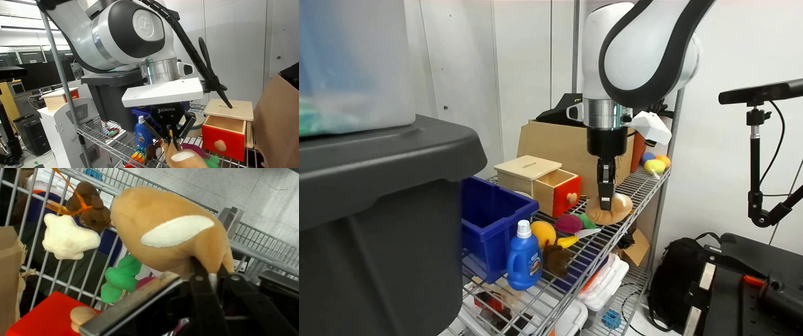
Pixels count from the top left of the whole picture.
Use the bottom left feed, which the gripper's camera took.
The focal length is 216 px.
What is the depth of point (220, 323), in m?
0.084
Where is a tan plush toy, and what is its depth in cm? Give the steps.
Pixel: (163, 218)
Edges: (110, 215), (231, 251)
Span in the image = sqrt((231 - 110)**2 + (251 - 215)**2) = 126 px
True span ~ 9.4 cm
Depth = focal length * true span / span in the image = 216 * 9.4 / 126 = 16.1 cm
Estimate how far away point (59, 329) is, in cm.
24.4
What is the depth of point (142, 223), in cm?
15.1
